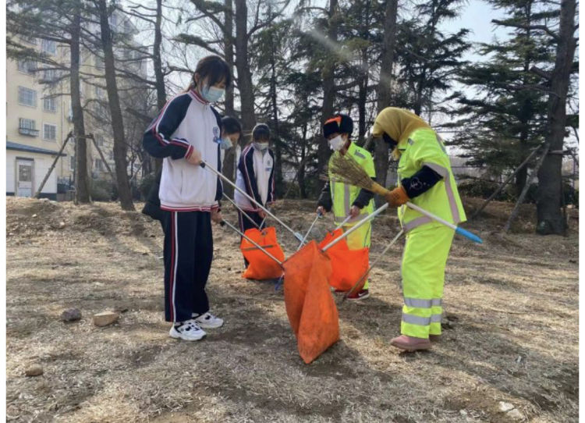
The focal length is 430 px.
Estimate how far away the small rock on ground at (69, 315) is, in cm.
317.4
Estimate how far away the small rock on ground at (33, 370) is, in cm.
229.1
